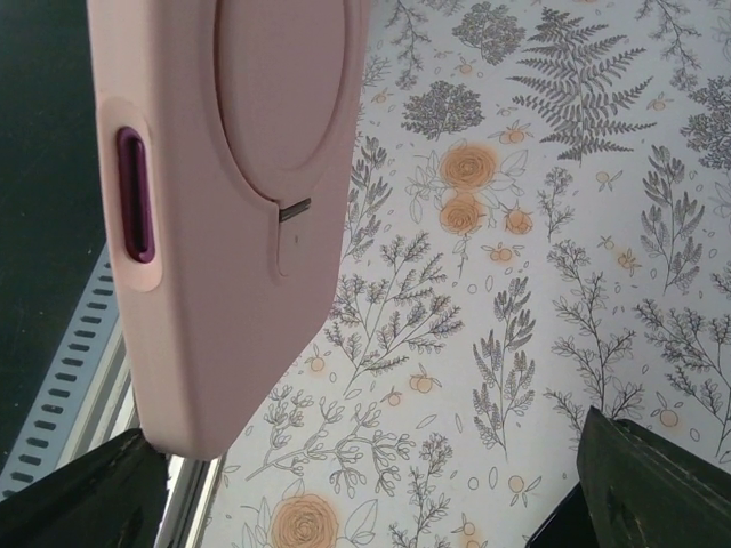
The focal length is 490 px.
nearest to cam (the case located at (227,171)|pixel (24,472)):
The case located at (227,171)
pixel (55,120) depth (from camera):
0.464 metres
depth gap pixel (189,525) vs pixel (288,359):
0.166 metres
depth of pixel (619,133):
0.340 metres
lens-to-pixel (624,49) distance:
0.369 metres
